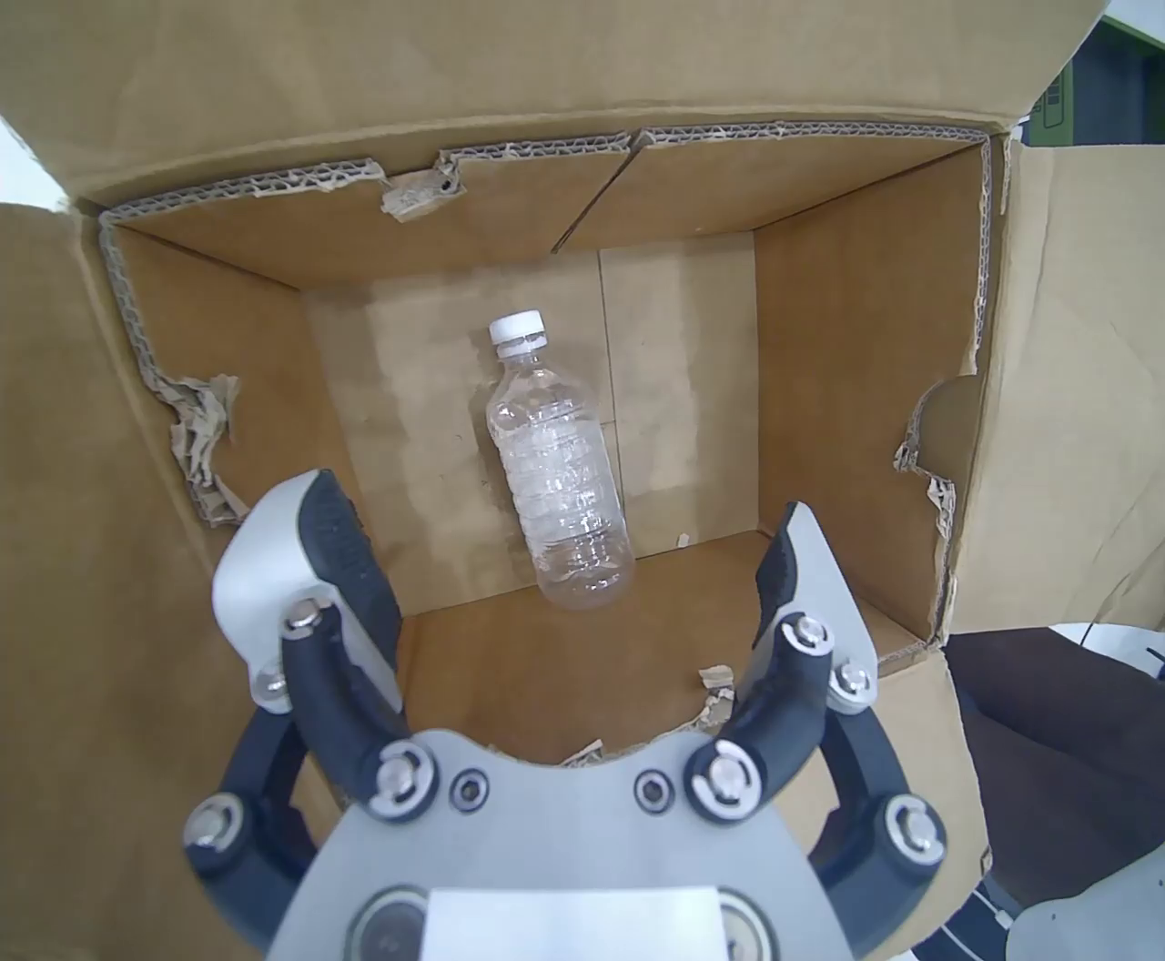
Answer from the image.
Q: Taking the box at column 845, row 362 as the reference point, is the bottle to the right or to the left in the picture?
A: Left
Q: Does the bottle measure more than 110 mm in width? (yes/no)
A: No
